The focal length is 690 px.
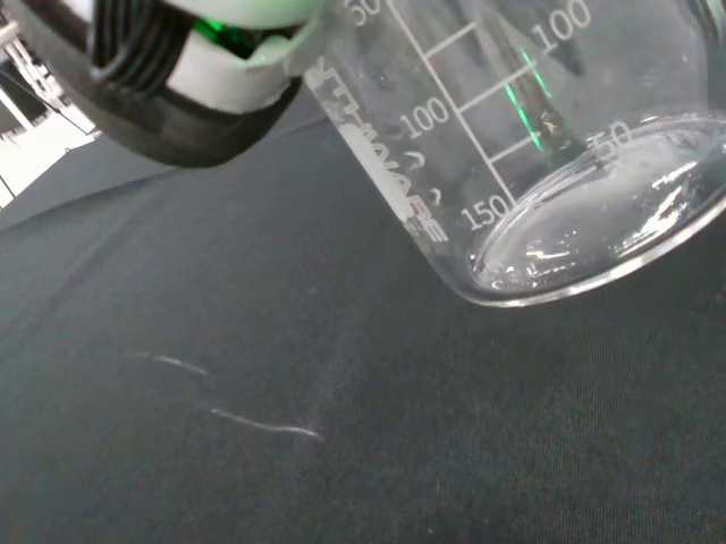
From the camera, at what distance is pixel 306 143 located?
1.440ft

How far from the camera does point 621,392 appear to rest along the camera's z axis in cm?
18.0

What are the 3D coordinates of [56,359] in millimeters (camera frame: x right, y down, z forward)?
(-157, 44, 355)

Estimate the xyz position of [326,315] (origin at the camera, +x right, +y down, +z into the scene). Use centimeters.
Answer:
(-1.6, 1.7, 27.3)

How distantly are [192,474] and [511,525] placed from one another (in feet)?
0.379

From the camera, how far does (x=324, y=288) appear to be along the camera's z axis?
29.0 centimetres

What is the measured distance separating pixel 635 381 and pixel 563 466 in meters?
0.031

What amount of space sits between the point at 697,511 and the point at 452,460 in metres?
0.061

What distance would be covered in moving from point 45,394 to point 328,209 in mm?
161

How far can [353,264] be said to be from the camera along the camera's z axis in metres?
0.294

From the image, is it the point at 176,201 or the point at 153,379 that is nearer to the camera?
the point at 153,379

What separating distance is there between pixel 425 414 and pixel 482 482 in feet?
0.107

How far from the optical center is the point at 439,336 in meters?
0.231

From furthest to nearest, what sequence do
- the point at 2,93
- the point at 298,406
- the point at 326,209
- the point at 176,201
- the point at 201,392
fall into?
the point at 2,93 → the point at 176,201 → the point at 326,209 → the point at 201,392 → the point at 298,406

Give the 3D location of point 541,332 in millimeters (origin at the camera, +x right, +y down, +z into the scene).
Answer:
(53, 18, 210)

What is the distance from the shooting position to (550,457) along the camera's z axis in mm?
174

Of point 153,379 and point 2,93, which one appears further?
point 2,93

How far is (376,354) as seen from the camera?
9.40 inches

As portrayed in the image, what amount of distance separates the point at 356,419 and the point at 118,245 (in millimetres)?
286

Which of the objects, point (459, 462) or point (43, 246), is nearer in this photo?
point (459, 462)

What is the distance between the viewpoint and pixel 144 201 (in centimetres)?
49.7

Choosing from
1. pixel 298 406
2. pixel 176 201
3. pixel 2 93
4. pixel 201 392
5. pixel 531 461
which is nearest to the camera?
pixel 531 461

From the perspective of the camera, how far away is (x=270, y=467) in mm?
218
